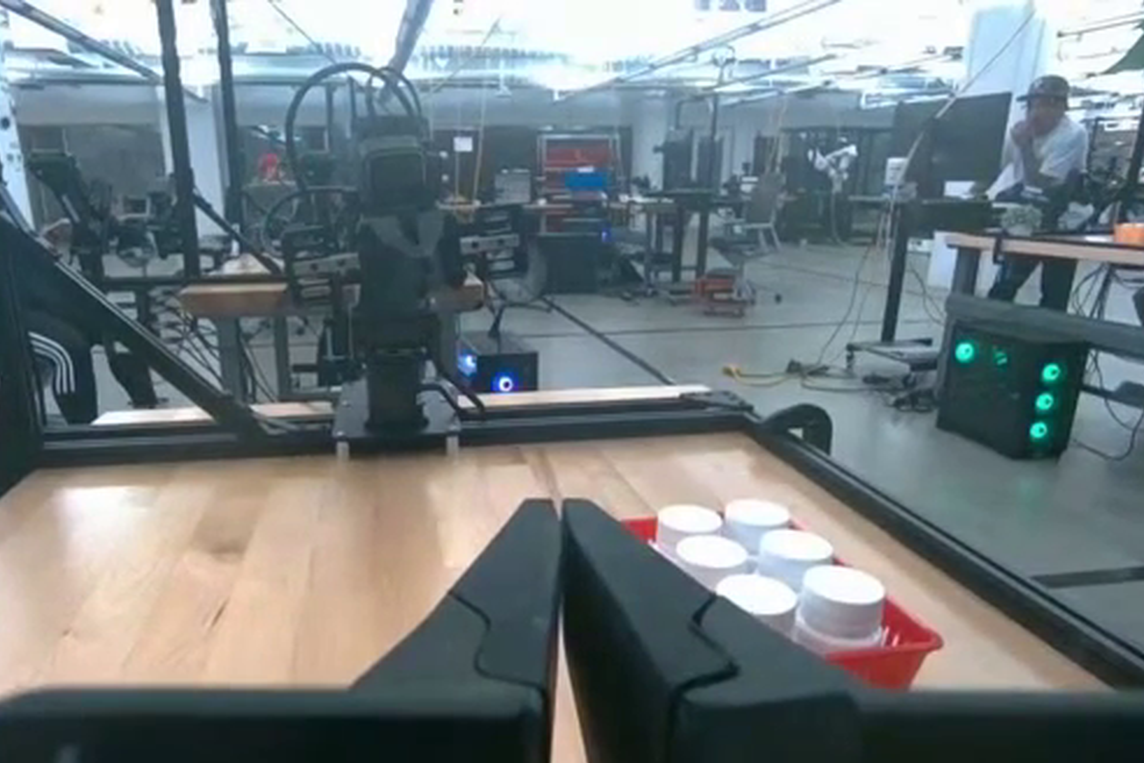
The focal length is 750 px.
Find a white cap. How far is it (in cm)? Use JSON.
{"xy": [840, 589], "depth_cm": 35.6}
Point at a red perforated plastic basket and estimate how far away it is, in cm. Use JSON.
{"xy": [887, 664], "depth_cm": 33.3}
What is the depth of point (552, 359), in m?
4.206
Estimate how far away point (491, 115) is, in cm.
479.6
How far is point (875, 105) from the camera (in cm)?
488.3
